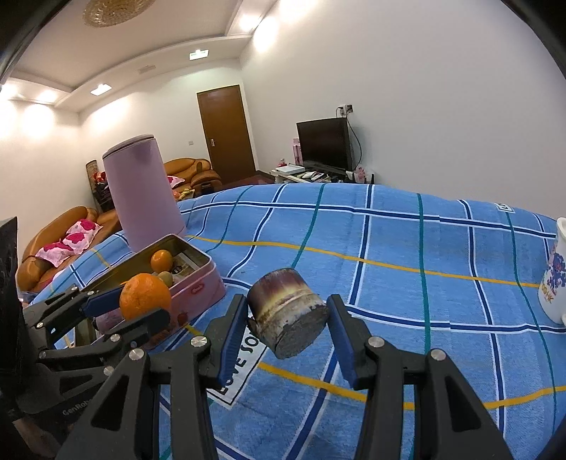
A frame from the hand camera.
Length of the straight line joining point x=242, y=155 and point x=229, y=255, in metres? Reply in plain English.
distance from point x=242, y=155 to point x=229, y=255 is roughly 4.317 metres
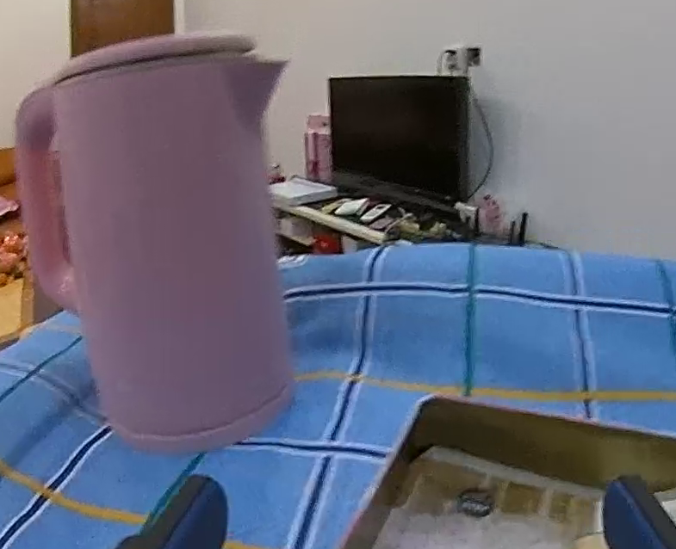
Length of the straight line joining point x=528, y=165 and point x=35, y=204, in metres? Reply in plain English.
distance from point x=528, y=165 to point x=35, y=204 is roughly 1.595 metres
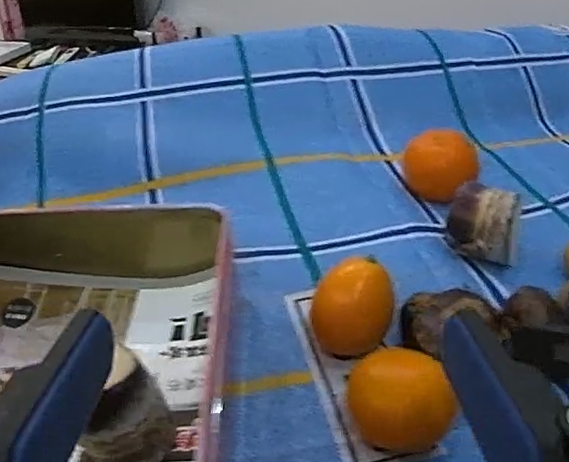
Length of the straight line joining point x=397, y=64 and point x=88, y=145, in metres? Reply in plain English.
distance from point x=397, y=64 to point x=88, y=145 is roughly 0.237 metres
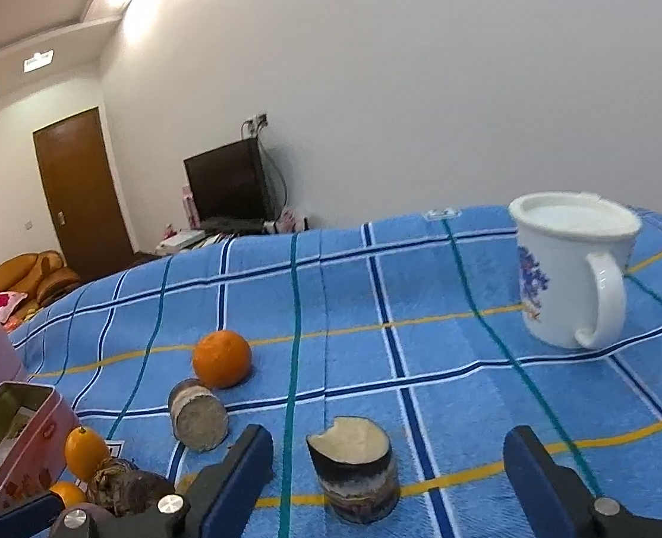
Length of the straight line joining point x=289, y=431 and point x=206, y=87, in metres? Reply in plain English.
distance from point x=289, y=431 to point x=206, y=87 is roughly 2.324 metres
